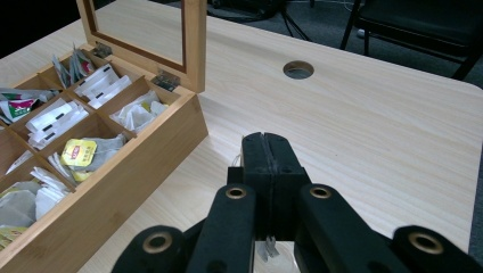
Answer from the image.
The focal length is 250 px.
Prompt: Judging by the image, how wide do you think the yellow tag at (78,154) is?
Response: Roughly 1.2 inches.

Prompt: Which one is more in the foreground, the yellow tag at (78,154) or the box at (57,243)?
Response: The box sits closer.

